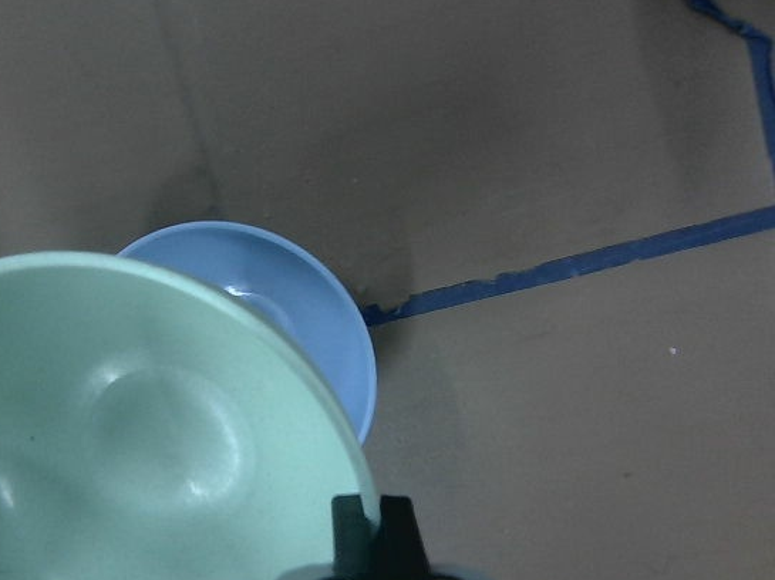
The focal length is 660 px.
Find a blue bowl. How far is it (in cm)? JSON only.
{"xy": [252, 263], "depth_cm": 30.7}
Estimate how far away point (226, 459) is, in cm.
20.7
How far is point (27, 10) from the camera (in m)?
0.311
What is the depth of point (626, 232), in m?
0.298
